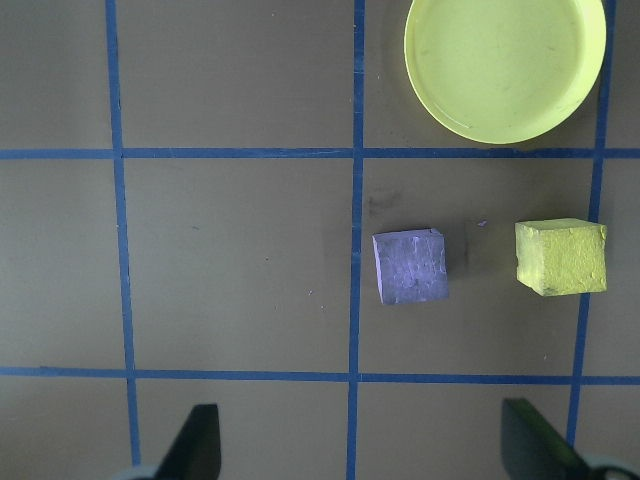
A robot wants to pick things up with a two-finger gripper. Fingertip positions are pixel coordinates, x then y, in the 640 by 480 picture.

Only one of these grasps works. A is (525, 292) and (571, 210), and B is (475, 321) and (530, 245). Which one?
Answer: A

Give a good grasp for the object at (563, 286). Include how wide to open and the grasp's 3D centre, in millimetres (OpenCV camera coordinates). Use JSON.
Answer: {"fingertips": [[558, 207], [565, 299]], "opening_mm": 90, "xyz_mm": [226, 14, 438]}

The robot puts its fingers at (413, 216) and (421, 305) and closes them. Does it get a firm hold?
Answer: Yes

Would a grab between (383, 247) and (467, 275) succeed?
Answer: No

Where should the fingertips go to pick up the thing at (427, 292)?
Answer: [[364, 268], [450, 258]]

